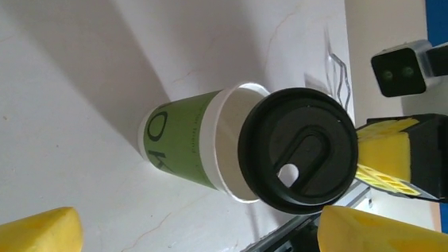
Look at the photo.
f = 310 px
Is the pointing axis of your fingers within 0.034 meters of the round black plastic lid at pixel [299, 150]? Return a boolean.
false
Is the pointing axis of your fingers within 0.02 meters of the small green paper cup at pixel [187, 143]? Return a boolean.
false
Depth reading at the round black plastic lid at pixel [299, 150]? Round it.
0.20 meters
